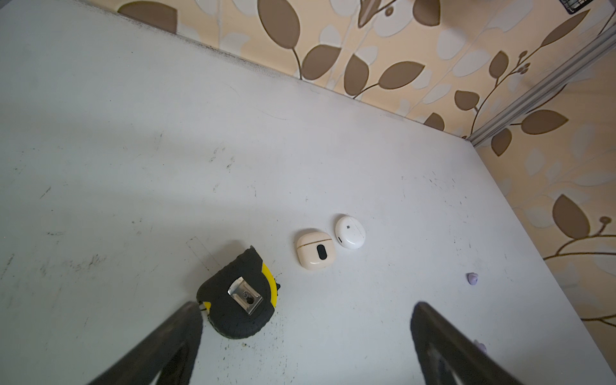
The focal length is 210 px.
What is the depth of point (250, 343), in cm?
22.4
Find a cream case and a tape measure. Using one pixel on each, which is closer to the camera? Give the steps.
Cream case: at (315, 248), depth ≈ 28.4 cm
Tape measure: at (238, 295), depth ≈ 21.2 cm
Comparison: 21.2 < 28.4
Closer to the camera: tape measure
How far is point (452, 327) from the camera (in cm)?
7.7
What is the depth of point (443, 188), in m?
0.530
